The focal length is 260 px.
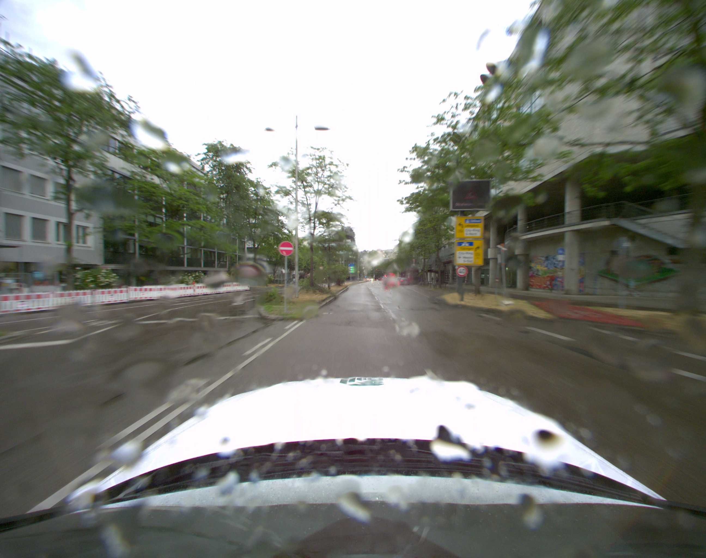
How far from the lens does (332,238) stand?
29919 mm

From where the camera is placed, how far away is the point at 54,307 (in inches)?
580

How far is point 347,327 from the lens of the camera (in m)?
8.54

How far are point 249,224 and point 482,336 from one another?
149 feet

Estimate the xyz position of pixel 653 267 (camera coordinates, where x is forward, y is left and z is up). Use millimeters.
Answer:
(15671, -17545, 572)

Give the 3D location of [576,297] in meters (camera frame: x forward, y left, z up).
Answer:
(16.38, -13.54, -1.21)

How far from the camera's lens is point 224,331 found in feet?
26.8

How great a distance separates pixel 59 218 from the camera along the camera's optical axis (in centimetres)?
2104

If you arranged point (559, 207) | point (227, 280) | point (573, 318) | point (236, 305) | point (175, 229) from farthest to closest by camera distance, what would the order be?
point (227, 280) → point (559, 207) → point (175, 229) → point (236, 305) → point (573, 318)

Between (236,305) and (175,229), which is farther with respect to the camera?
(175,229)

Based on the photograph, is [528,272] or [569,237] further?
[528,272]

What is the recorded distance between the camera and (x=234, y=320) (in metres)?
10.2

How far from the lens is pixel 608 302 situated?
13.1 m

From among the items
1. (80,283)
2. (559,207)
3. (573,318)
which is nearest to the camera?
(573,318)

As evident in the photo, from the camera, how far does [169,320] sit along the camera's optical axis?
1057cm

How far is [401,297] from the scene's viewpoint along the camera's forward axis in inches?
839

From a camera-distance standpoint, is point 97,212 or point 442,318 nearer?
point 442,318

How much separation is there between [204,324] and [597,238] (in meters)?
24.2

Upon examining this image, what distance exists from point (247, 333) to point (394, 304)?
963cm

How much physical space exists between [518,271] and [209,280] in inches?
1353

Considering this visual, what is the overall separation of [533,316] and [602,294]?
504 inches

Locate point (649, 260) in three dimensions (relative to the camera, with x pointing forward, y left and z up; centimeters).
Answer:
(1579, -1745, 102)

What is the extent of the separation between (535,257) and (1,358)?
100 feet
